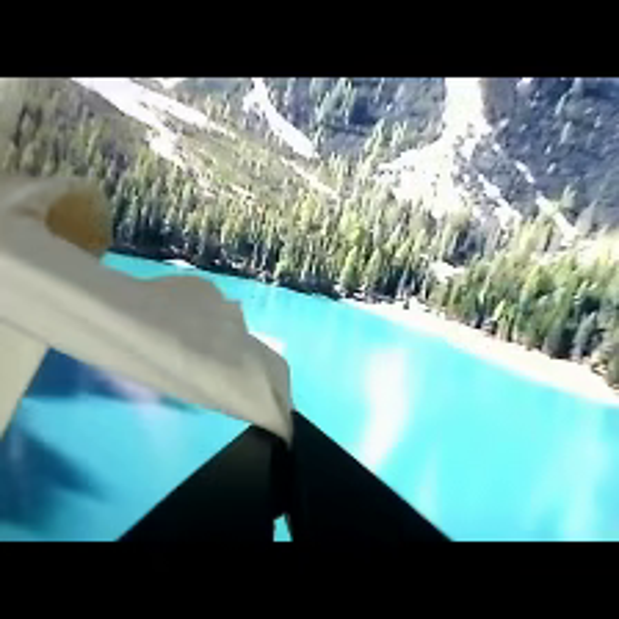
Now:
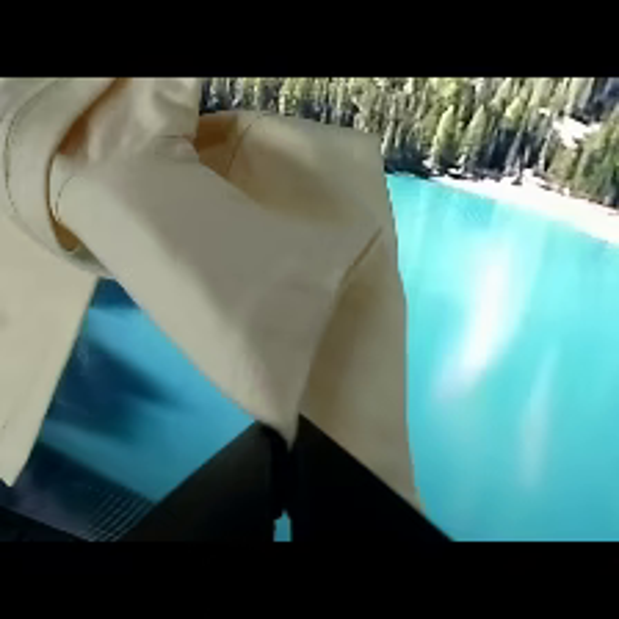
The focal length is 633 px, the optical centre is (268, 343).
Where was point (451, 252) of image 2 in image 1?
[356, 359]
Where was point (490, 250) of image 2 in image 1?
[386, 358]
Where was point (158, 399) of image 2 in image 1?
[88, 487]
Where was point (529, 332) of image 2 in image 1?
[417, 427]
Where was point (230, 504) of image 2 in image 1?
on the gripper
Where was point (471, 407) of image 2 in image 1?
hidden
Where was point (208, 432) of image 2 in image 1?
[133, 520]
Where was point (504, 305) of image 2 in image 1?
[397, 403]
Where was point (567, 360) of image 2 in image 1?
[447, 451]
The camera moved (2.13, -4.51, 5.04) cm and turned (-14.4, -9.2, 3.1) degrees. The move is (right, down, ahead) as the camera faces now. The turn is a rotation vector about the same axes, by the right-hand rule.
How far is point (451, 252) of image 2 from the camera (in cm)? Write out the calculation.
In image 1: (356, 359)
Lens distortion: small
With the camera's turn undone = (356, 359) rotated by (14.4, 9.2, -3.1) degrees = (464, 187)
Disparity in y = 187 - 252 = -65 px
Pixels from centre = 187 - 343 = -156 px
Depth = (focal length · move down - pixels from centre · move ahead) / disparity = (633 · (-4.51) - (-156) · 5.04) / (-65) = (-2854.83 - (-786.24)) / (-65) = -2068.59 / (-65) = 31.8 cm
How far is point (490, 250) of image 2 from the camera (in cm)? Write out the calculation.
In image 1: (386, 358)
Lens distortion: small
With the camera's turn undone = (386, 358) rotated by (14.4, 9.2, -3.1) degrees = (497, 183)
Disparity in y = 183 - 250 = -67 px
Pixels from centre = 183 - 343 = -160 px
Depth = (focal length · move down - pixels from centre · move ahead) / disparity = (633 · (-4.51) - (-160) · 5.04) / (-67) = (-2854.83 - (-806.4)) / (-67) = -2048.43 / (-67) = 30.6 cm
